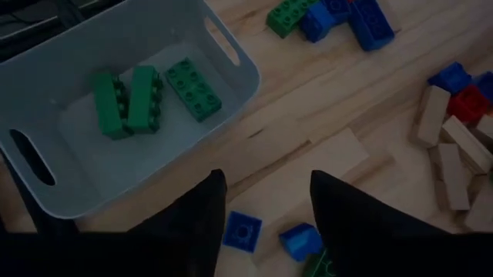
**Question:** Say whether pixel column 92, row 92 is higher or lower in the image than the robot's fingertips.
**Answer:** higher

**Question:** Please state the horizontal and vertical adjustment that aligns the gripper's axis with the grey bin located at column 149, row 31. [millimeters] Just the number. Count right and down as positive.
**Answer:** [-114, -74]

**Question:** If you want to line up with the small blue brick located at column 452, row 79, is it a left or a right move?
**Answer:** right

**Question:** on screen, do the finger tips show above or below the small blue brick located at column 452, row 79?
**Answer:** below

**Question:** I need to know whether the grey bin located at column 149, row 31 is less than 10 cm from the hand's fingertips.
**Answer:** no

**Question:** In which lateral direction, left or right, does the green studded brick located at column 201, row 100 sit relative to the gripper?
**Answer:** left

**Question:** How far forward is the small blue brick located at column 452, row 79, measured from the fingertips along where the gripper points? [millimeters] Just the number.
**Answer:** 215

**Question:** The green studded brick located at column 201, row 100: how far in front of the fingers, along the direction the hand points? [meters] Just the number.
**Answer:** 0.165

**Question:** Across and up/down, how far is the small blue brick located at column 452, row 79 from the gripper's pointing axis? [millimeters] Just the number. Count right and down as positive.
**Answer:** [240, -23]

